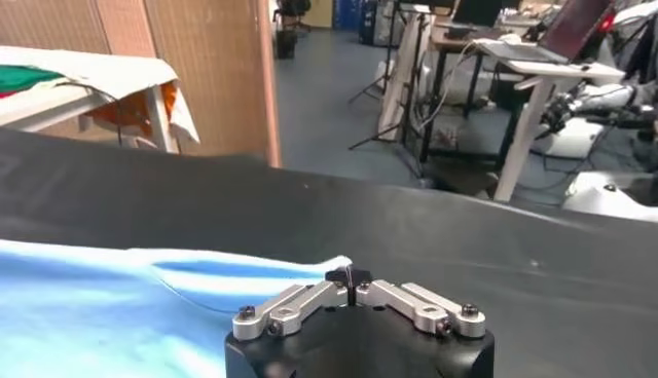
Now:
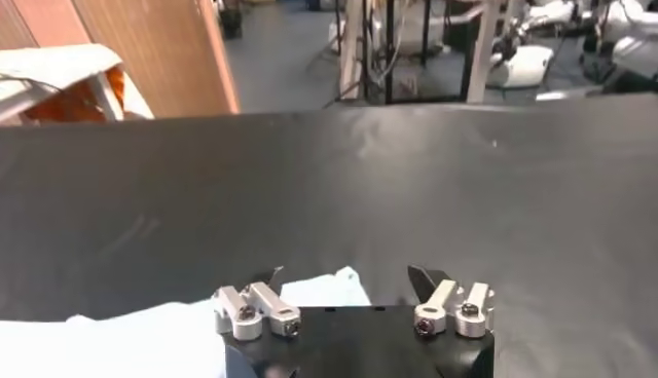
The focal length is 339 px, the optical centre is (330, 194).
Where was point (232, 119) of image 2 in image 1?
[272, 171]
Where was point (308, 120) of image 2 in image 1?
[343, 191]
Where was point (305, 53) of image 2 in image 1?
[351, 86]
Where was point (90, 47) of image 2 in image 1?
[153, 62]
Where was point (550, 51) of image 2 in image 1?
[600, 127]
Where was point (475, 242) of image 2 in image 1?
out of view
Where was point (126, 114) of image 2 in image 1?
[171, 126]
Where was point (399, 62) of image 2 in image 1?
[442, 111]
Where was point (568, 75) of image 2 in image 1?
[615, 153]
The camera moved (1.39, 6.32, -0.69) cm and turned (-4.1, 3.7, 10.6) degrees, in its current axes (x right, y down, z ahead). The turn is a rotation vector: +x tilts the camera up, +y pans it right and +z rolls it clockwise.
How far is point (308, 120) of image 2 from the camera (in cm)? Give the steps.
Same point in image 1: (343, 191)
Lens distortion: small
Corrected for the turn = (343, 191) rotated by (4.1, -3.7, -10.6) degrees = (318, 166)
Parallax in y = 166 - 120 = 46 px
Pixels from centre = 166 - 194 = -28 px
Depth = (focal length × move down - pixels from centre × move ahead) / parallax = (339 × 6.32 - (-28) × (-0.69)) / 46 = (2142.48 - 19.32) / 46 = 2123.16 / 46 = 46.2 cm
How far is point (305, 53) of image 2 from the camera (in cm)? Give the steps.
Same point in image 1: (351, 86)
Lens distortion: small
Corrected for the turn = (351, 86) rotated by (4.1, -3.7, -10.6) degrees = (306, 59)
Parallax in y = 59 - 53 = 6 px, too small to triangulate
Estimated depth ≈ 362.1 cm
